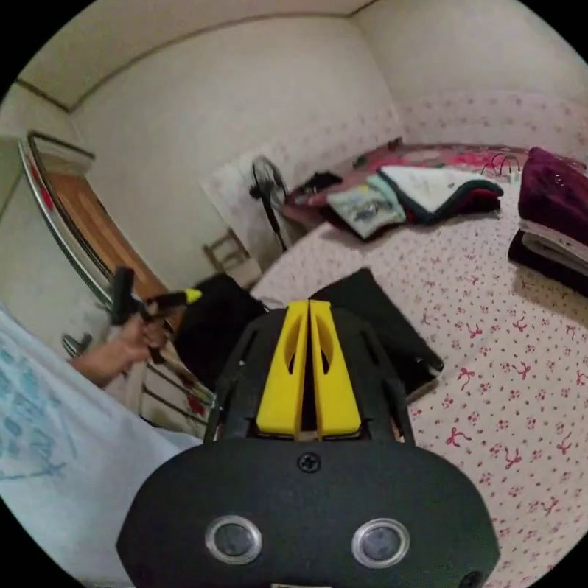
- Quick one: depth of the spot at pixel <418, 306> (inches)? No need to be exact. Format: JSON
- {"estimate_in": 14}
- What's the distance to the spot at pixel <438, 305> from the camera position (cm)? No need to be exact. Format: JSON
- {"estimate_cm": 32}
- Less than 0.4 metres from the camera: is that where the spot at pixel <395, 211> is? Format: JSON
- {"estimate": false}
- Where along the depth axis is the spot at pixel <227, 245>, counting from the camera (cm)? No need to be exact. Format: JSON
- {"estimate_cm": 174}
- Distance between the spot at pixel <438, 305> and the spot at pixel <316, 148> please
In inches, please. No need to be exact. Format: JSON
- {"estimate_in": 76}
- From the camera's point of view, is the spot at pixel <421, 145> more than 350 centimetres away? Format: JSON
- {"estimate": false}
